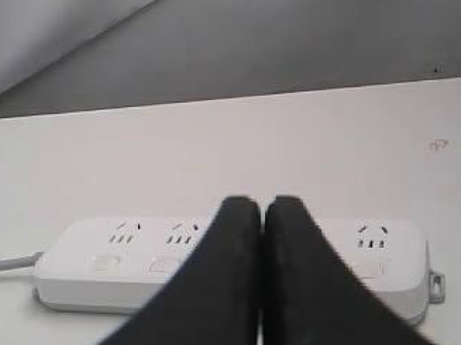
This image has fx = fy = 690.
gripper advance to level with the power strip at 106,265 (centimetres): 27.3
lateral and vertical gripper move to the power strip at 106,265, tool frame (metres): 0.091 to the left, 0.184 down
